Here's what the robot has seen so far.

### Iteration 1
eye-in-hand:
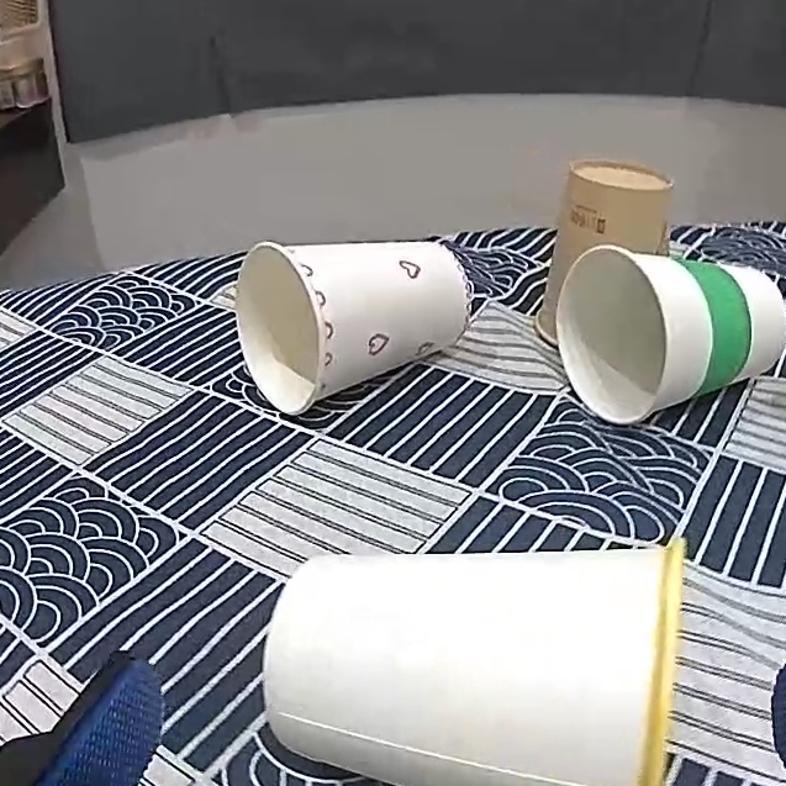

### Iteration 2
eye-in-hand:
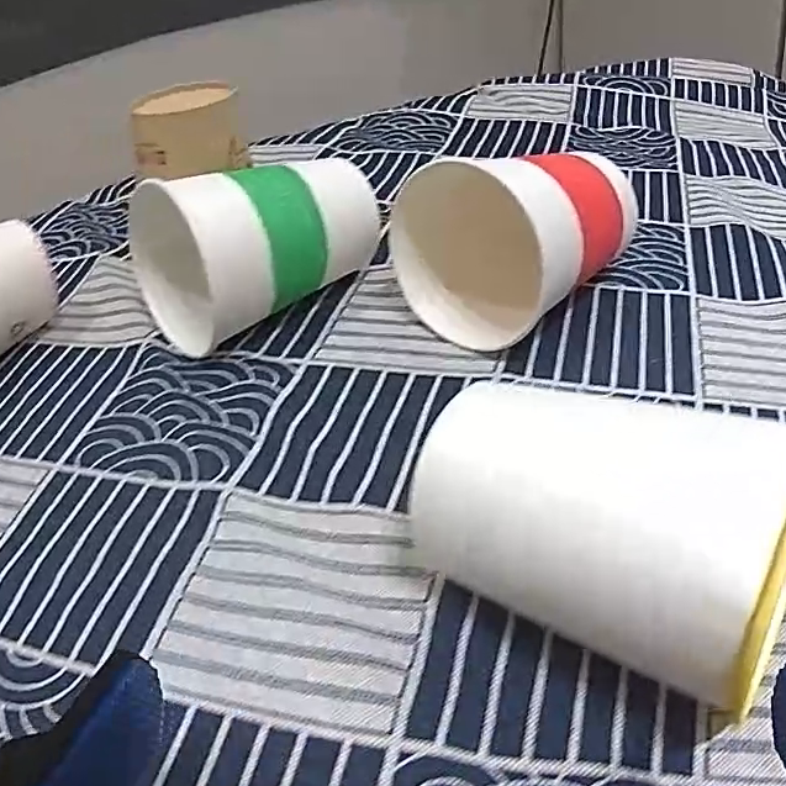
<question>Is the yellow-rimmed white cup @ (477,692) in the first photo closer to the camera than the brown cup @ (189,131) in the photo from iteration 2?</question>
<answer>yes</answer>
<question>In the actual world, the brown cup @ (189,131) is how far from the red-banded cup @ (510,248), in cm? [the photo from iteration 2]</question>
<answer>15.0</answer>
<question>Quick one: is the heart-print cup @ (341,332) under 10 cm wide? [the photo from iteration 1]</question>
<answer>yes</answer>
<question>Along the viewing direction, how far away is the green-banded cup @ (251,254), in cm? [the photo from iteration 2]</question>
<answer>26.8</answer>
